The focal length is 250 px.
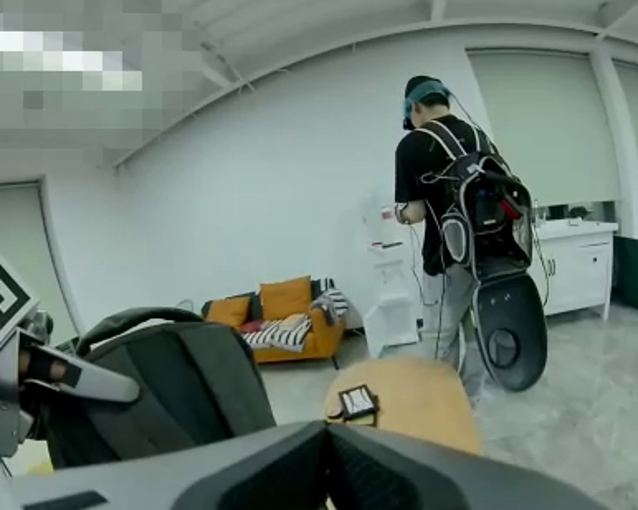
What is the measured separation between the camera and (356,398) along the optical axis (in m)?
0.699

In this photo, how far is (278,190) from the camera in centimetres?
218.8

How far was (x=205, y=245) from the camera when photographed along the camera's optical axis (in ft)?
8.004

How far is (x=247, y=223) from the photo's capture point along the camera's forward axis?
2.297 m

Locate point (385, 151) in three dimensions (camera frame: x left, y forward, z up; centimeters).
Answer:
(-51.4, 192.7, 84.1)

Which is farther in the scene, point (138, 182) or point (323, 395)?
point (138, 182)

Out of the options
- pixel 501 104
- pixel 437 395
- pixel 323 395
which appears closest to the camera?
pixel 437 395

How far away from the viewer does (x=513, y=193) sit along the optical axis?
2.285ft

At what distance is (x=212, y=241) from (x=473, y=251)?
7.521 feet

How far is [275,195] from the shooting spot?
2.199m

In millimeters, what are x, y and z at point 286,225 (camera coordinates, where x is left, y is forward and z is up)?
(281, 2202, 262)

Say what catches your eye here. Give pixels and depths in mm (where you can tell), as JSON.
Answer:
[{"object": "tabletop", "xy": [428, 395], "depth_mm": 646}, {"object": "backpack", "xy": [174, 377]}]

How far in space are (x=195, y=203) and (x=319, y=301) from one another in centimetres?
164.5

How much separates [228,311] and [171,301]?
96.9 centimetres

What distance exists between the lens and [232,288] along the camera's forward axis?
242.1 centimetres

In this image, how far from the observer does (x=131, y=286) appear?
250.4 centimetres

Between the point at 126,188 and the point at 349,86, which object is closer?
the point at 349,86

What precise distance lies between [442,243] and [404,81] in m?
1.686
